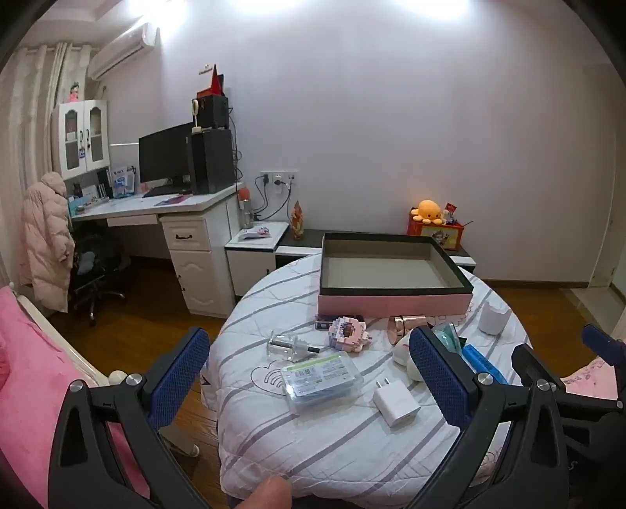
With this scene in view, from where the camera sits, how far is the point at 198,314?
1427 mm

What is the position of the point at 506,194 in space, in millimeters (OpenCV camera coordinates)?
(1455, -464, 1266)

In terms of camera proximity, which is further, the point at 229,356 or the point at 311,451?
the point at 229,356

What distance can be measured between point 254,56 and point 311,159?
2.747 ft

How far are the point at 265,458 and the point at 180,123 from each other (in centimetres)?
192.3

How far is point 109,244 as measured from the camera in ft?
4.56

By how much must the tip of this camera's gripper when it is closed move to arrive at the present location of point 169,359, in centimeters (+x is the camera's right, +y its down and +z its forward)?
(-5.3, 0.4, -5.5)

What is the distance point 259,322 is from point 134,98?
2218mm

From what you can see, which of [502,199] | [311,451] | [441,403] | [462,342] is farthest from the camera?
[502,199]

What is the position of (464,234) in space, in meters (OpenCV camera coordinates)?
(1.126, -0.170, 1.466)

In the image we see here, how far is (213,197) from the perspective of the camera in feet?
3.83

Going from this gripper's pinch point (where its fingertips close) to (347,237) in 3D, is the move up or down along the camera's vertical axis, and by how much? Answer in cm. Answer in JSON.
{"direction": "up", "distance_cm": 8.4}

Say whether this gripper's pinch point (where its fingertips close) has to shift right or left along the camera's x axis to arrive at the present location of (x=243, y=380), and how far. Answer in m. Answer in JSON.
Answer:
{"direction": "left", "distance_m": 0.084}

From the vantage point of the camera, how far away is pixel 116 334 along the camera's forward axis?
3.893ft

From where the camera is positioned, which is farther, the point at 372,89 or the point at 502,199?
the point at 502,199

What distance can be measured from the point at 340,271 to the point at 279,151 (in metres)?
1.17

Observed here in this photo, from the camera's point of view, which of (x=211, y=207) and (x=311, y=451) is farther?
(x=211, y=207)

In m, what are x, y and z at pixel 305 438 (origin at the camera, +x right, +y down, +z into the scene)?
(-0.002, 0.196, 0.210)

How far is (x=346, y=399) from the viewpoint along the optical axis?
25.4 centimetres

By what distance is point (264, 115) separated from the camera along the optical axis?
51.96 inches

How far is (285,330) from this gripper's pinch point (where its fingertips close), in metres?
0.25

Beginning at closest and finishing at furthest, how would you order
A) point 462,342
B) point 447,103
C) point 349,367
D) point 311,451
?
point 311,451 < point 349,367 < point 462,342 < point 447,103

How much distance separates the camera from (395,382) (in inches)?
10.02

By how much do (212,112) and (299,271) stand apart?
1.13 m

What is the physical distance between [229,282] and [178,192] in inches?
26.20

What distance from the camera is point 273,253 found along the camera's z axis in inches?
51.50

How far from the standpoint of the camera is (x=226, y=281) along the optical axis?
4.552 ft
